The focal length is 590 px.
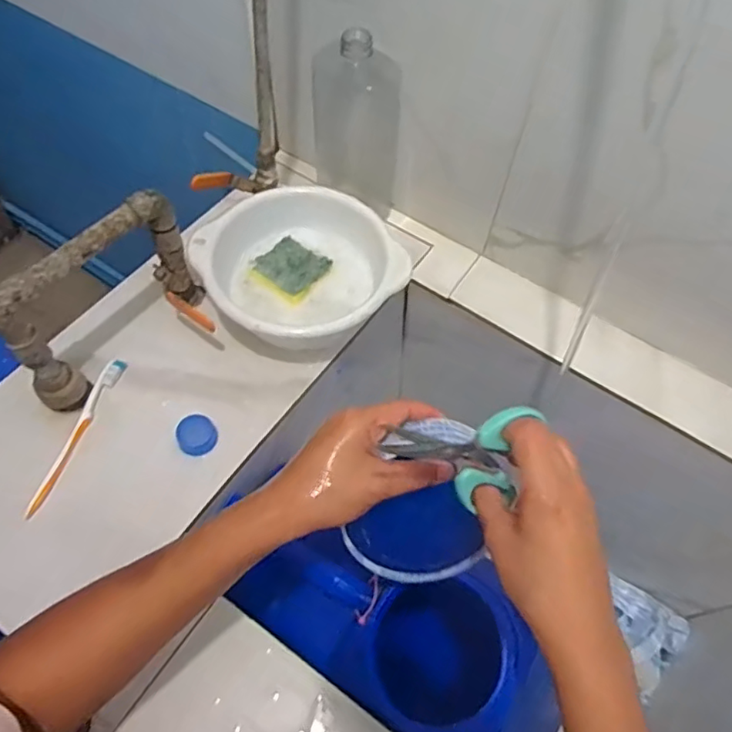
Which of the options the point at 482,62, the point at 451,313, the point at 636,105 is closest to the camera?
the point at 636,105

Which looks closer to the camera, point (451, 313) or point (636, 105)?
point (636, 105)

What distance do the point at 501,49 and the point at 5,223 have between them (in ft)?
5.36

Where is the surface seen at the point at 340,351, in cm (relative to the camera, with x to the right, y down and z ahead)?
(-2.9, -1.6, 66.9)

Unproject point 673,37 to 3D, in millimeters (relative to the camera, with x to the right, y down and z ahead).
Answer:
(240, -256, 460)

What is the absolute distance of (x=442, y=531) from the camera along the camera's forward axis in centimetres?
42.2

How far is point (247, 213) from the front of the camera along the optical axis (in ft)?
2.20

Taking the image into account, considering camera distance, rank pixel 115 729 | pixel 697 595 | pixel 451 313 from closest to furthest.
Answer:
1. pixel 115 729
2. pixel 451 313
3. pixel 697 595

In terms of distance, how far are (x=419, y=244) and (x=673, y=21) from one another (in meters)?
0.36

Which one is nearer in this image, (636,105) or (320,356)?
(636,105)

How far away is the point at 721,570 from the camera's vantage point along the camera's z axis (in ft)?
2.65

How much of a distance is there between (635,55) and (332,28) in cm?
30.9

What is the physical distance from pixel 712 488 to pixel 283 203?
0.71 m

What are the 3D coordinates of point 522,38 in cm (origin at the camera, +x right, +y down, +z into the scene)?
(14.1, -29.5, 53.0)

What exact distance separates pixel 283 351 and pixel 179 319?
136 mm

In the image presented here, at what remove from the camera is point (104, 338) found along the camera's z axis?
25.99 inches

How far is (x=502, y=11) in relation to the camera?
0.53 meters

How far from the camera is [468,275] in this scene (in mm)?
726

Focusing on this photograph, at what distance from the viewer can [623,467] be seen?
909mm

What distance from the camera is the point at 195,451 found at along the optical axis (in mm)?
587

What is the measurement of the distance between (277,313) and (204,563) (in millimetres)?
340

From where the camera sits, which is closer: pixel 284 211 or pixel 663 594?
pixel 284 211

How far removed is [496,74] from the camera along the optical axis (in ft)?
1.86
